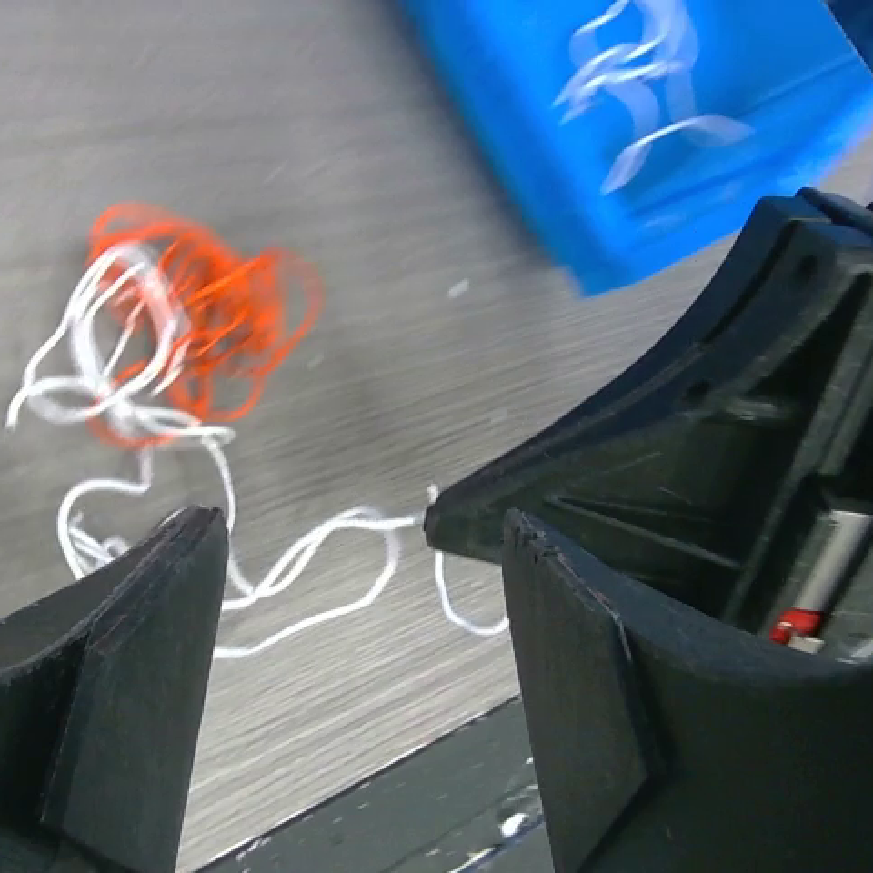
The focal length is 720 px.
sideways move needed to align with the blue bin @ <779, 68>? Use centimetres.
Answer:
right by 23.9 centimetres
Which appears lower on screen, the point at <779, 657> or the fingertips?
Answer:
the point at <779, 657>
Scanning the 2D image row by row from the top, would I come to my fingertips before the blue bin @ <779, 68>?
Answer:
no
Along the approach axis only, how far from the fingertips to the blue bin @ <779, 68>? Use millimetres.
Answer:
345 millimetres
